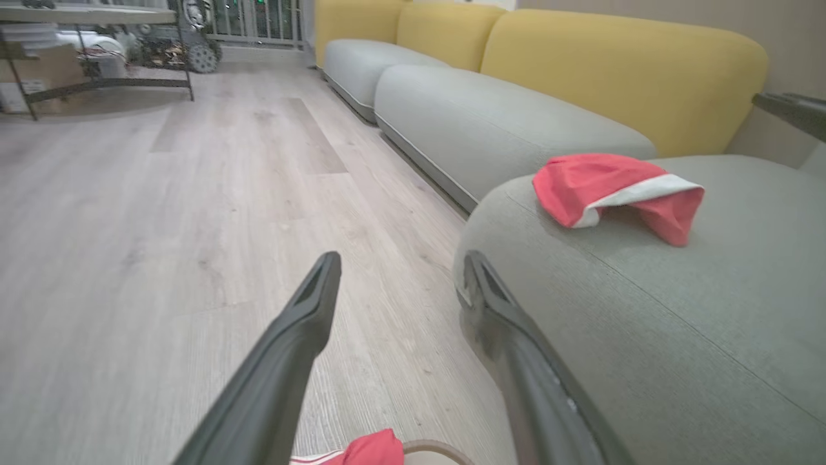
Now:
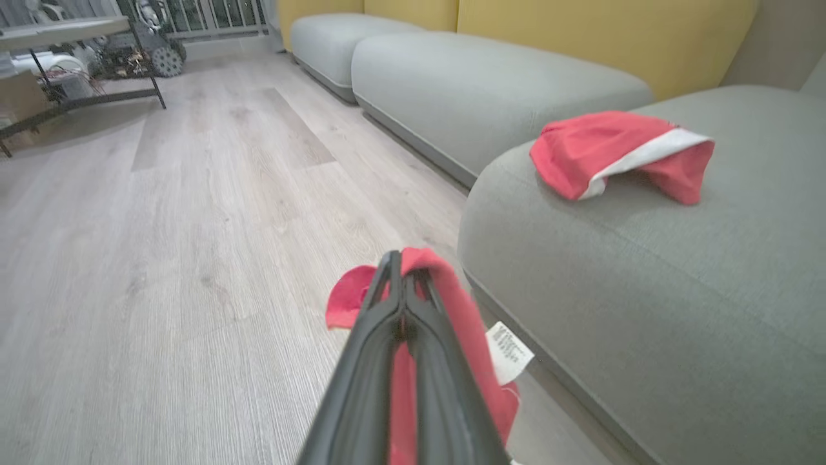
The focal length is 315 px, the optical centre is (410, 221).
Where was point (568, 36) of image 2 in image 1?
[583, 89]
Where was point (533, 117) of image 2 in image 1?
[540, 155]
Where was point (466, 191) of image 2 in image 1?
[467, 216]
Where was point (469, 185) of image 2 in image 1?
[470, 211]
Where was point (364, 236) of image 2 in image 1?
[363, 245]
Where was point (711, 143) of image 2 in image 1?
[701, 190]
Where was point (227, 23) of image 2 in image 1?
[266, 34]
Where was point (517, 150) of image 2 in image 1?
[521, 179]
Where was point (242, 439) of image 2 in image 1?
hidden
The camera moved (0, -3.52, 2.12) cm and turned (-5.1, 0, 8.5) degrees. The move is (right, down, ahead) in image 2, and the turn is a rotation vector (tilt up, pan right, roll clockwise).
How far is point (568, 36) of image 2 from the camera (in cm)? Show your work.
Match in image 1: (583, 89)
Lens distortion: small
Corrected for the turn = (583, 89) rotated by (5.1, 0, -8.5) degrees = (567, 29)
Parallax in y = 29 − 36 = -7 px, too small to triangulate
Depth by eye ≈ 116.5 cm
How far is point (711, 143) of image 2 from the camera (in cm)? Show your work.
Match in image 1: (701, 190)
Lens distortion: too large to triangulate
Depth by eye ≈ 34.0 cm
